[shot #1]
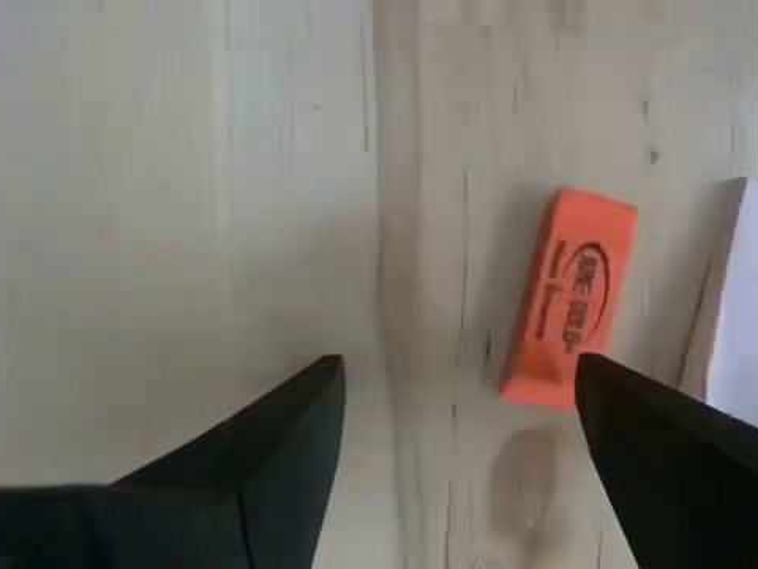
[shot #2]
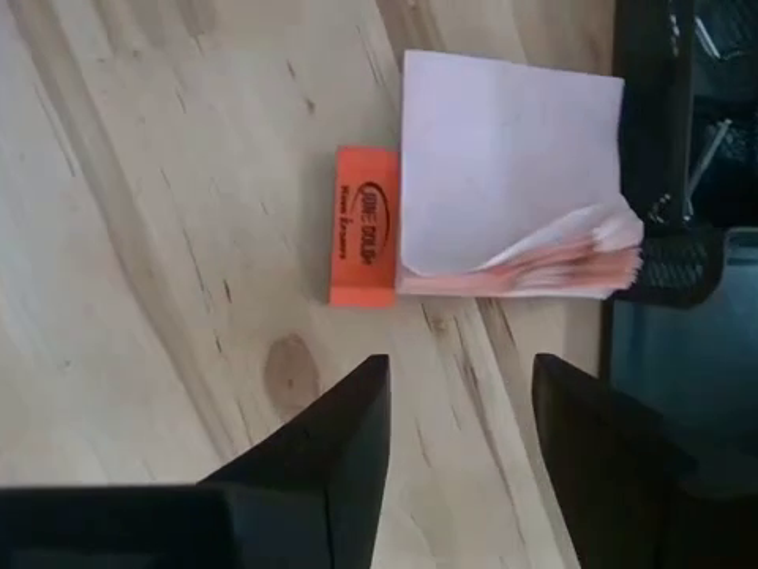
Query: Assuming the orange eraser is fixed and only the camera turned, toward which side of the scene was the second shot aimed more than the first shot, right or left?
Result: Right
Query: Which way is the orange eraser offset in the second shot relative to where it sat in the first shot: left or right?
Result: Left
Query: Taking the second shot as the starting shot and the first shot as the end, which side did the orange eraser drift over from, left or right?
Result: Left
